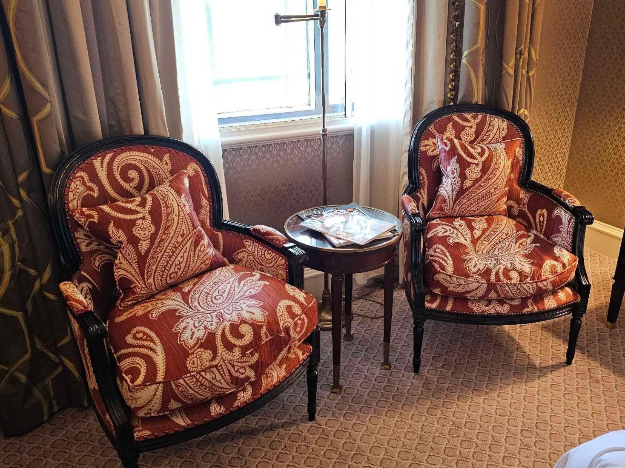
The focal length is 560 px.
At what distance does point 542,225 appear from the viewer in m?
2.43

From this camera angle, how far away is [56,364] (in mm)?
2122

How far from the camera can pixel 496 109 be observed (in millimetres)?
2644

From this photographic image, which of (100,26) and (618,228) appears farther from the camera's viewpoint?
(618,228)

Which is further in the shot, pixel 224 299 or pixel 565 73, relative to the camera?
pixel 565 73

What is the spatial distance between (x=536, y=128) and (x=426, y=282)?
1525 millimetres

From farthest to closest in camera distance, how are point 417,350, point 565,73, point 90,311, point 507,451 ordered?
point 565,73 > point 417,350 > point 507,451 > point 90,311

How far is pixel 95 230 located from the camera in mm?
1800

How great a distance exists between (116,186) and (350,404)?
1184 millimetres

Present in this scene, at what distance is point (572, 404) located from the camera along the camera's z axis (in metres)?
2.15

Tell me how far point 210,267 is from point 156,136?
20.2 inches

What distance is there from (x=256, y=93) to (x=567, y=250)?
152cm

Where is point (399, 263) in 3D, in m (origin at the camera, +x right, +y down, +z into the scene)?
(0.46, 0.16, 2.97)

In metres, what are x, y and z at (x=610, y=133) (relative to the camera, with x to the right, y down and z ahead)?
(1.71, -0.58, 3.17)

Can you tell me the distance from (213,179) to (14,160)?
66cm

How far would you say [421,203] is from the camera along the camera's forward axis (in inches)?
100.0

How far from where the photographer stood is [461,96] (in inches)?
106

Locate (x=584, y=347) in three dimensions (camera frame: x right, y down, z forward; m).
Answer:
(1.23, 0.51, 2.51)

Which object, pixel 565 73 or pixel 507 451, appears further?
pixel 565 73

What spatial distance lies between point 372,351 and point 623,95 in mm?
2015

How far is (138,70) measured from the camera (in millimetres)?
2025

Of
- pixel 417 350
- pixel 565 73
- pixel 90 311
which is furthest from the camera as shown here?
pixel 565 73

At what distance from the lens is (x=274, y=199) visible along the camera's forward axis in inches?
107
